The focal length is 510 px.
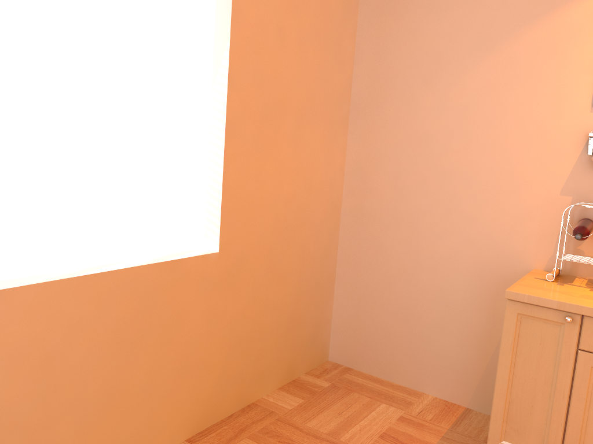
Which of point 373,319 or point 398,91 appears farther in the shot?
point 373,319

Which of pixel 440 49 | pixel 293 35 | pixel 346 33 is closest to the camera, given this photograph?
pixel 293 35

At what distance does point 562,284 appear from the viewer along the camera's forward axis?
2.41m

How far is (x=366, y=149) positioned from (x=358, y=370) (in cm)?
144

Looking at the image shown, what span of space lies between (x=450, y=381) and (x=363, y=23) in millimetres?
2232

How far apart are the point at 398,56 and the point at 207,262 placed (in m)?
1.70

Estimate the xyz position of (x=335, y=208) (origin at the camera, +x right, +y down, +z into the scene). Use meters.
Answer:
(0.25, -0.08, 3.30)

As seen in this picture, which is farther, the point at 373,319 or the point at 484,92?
the point at 373,319

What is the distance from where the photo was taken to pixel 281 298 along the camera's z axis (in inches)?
116

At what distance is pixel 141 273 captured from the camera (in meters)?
2.10

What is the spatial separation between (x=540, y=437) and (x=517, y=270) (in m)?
0.88

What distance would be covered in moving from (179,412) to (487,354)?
1.70 meters

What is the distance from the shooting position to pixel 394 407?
292cm

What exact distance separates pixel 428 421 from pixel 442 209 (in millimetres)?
1182

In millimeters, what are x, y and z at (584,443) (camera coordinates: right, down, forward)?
(1183, 912, 2109)

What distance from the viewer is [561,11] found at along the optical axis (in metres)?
2.56

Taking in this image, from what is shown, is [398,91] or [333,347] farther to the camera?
[333,347]

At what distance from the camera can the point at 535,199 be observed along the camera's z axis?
269cm

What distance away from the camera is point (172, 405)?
2.35 meters

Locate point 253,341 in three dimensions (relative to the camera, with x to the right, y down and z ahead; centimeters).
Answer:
(-23, 65, 279)

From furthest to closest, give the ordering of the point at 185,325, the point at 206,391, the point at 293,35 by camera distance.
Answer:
1. the point at 293,35
2. the point at 206,391
3. the point at 185,325

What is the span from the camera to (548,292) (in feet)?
7.31

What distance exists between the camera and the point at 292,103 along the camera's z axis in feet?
9.09
